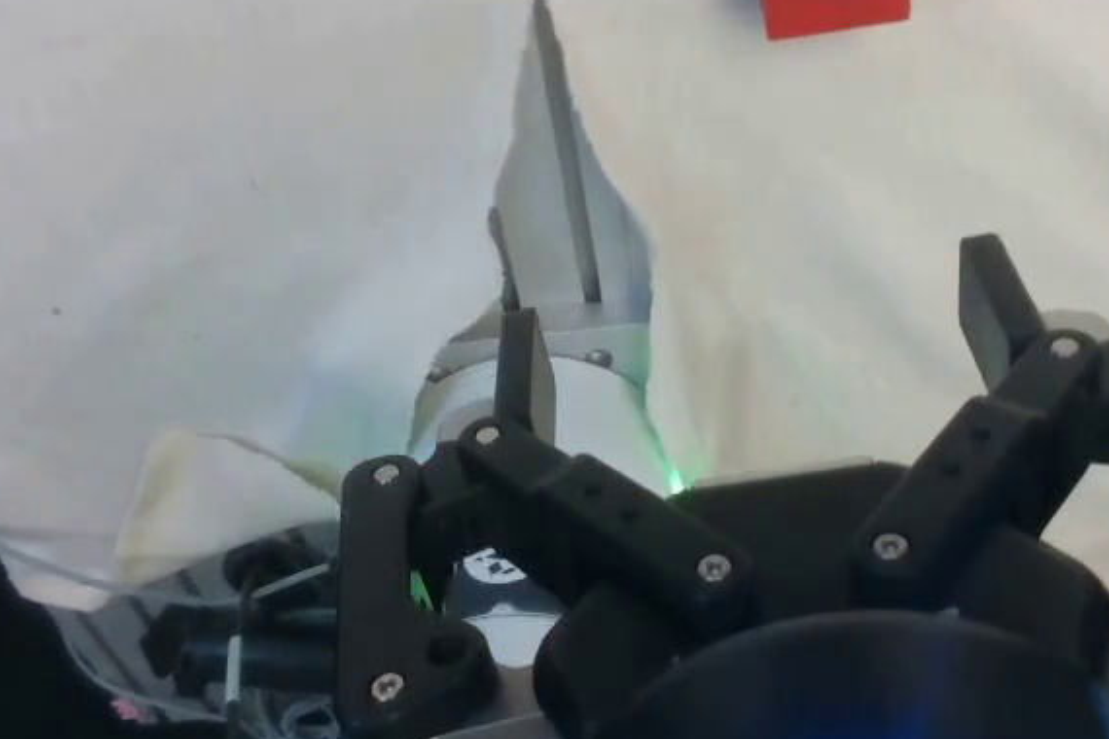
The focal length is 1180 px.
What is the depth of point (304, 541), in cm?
70.5
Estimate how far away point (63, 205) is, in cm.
53.2
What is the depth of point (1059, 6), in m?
0.458
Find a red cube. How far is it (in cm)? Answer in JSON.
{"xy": [806, 2], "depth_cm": 40.8}
